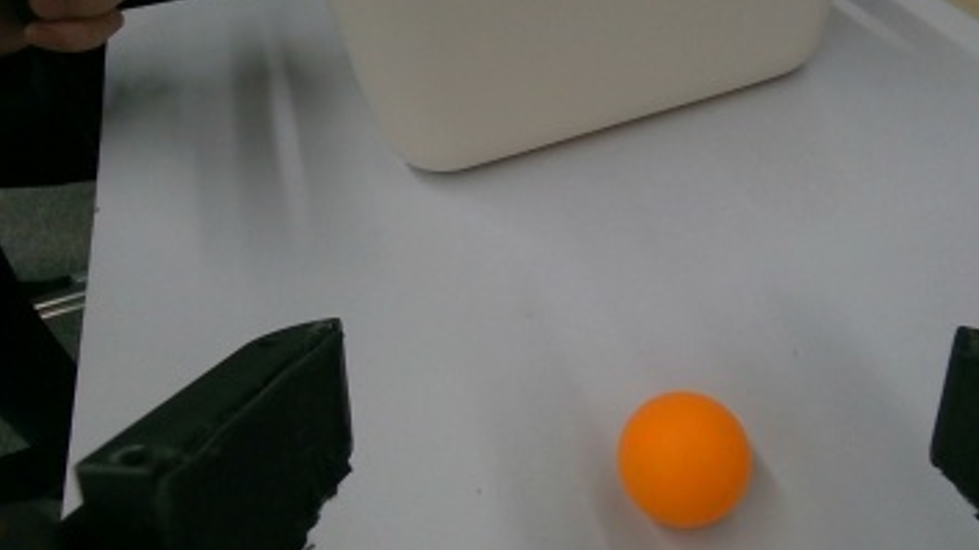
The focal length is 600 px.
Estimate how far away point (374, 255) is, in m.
0.270
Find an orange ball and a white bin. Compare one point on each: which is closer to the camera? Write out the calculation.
Orange ball: at (684, 454), depth ~ 16.8 cm
White bin: at (513, 56), depth ~ 25.2 cm
Comparison: 16.8 < 25.2
Closer: orange ball
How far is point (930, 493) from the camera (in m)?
0.193
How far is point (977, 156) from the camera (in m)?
0.288
